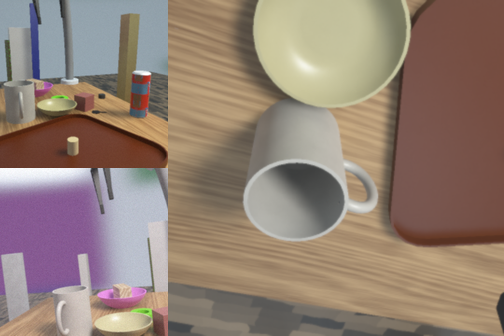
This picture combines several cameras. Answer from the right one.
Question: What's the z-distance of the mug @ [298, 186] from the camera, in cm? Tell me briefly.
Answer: The distance between the lens and the mug @ [298, 186] is 40.2 cm.

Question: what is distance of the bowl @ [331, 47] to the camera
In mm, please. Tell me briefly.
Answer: The estimated depth of the bowl @ [331, 47] from the camera is 358 mm.

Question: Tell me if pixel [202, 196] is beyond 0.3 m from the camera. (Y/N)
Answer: Y

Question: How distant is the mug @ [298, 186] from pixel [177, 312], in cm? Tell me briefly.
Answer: The distance from pixel [177, 312] to the mug @ [298, 186] is 159.2 cm.

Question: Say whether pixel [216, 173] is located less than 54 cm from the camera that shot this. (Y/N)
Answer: Y

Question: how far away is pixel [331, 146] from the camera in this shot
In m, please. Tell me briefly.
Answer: The estimated depth of pixel [331, 146] from the camera is 0.338 m.

